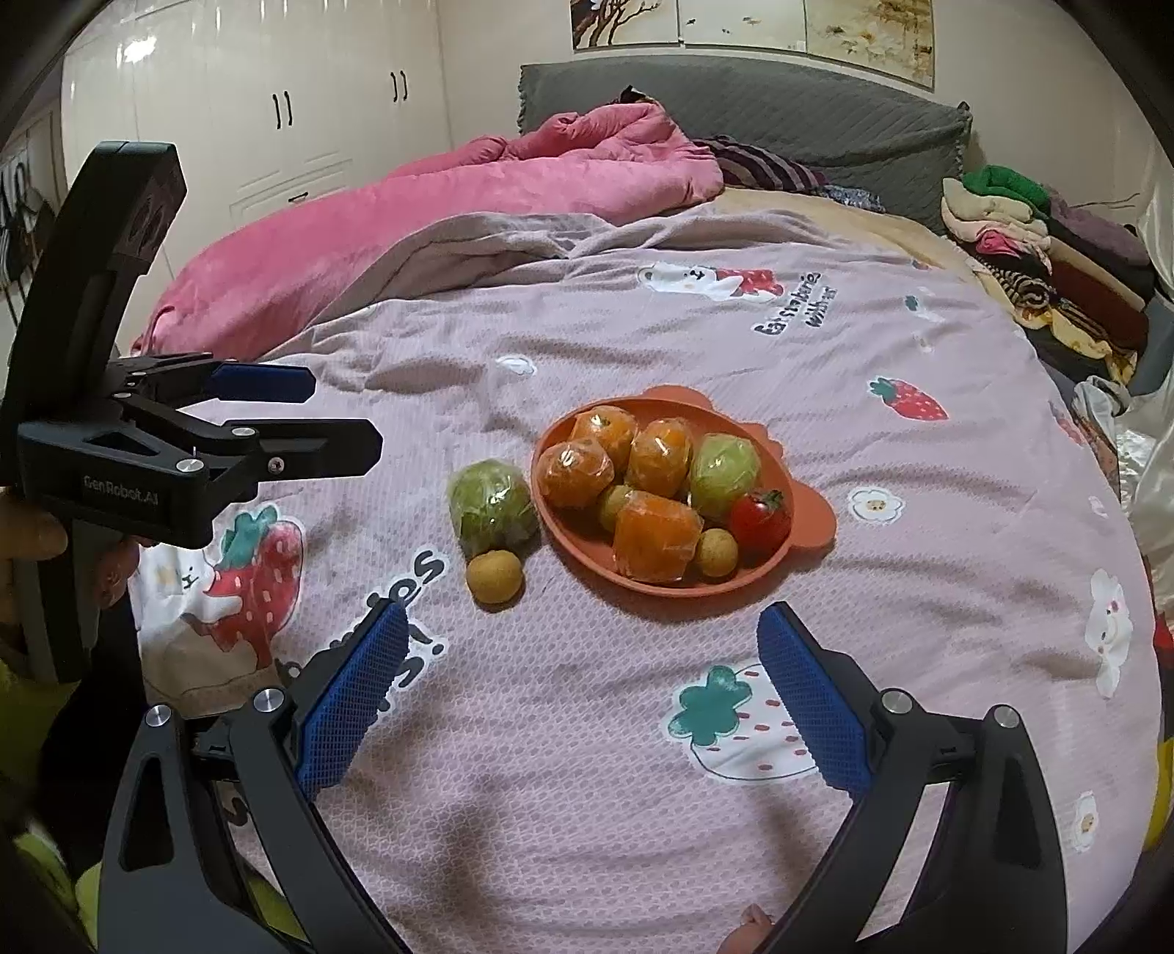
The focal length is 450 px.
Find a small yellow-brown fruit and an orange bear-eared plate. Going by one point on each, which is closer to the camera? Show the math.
Small yellow-brown fruit: at (491, 574), depth ≈ 20.1 cm
Orange bear-eared plate: at (588, 534), depth ≈ 23.0 cm
Comparison: 20.1 < 23.0
Answer: small yellow-brown fruit
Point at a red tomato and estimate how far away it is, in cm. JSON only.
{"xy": [760, 518], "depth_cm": 19.1}
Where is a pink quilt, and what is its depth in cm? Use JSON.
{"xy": [621, 164], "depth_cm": 70.4}
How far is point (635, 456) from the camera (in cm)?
23.2
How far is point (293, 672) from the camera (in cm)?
16.0
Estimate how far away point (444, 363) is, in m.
0.319
